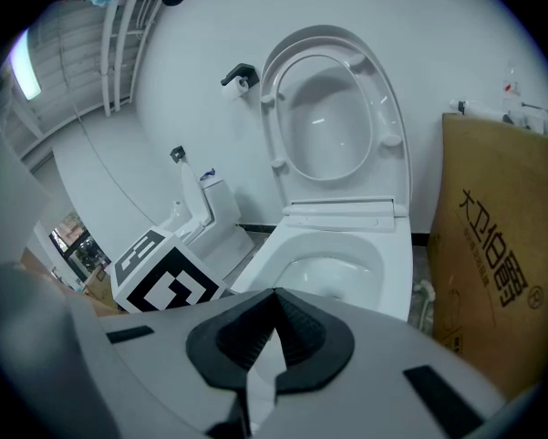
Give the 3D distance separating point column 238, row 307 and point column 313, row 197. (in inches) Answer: 15.1 inches
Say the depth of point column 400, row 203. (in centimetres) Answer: 26.3 centimetres
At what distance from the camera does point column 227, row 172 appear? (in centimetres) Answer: 108.9 centimetres
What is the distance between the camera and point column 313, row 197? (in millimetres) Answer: 410 millimetres
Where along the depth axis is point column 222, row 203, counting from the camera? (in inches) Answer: 35.6 inches
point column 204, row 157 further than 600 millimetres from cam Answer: yes
